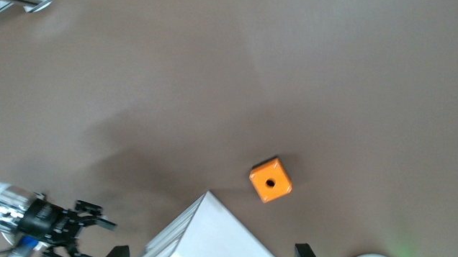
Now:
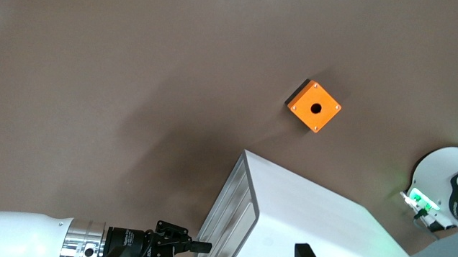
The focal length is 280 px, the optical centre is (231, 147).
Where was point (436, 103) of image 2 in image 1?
[379, 216]
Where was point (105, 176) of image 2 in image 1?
[93, 167]
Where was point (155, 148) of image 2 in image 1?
[138, 161]
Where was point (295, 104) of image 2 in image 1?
[255, 173]
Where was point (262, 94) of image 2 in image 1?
[236, 153]
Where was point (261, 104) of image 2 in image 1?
[233, 160]
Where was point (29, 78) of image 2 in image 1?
[65, 73]
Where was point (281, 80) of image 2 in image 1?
[254, 148]
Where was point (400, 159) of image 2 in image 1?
[336, 250]
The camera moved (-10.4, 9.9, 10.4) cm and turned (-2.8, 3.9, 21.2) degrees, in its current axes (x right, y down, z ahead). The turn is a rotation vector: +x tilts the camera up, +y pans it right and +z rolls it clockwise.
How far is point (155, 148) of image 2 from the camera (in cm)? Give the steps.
Same point in image 1: (138, 161)
Lens distortion: small
With the camera's turn undone = (138, 161) rotated by (2.8, -3.9, -21.2) degrees = (126, 185)
Disparity in y = 185 - 148 = 37 px
Pixels from centre = 185 - 147 = 38 px
Depth = (focal length * move down - pixels from centre * move ahead) / disparity = (280 * 9.9 - 38 * 10.4) / 37 = (2772 - 395.2) / 37 = 2376.8 / 37 = 64.2 cm
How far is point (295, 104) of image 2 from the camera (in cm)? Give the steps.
Same point in image 1: (255, 173)
Lens distortion: small
With the camera's turn undone = (255, 173) rotated by (2.8, -3.9, -21.2) degrees = (241, 153)
Disparity in x = 241 - 295 = -54 px
Pixels from centre = 241 - 231 = 10 px
Depth = (focal length * move right - pixels from centre * move ahead) / disparity = (280 * (-10.4) - 10 * 10.4) / (-54) = (-2912 - 104) / (-54) = -3016 / (-54) = 55.9 cm
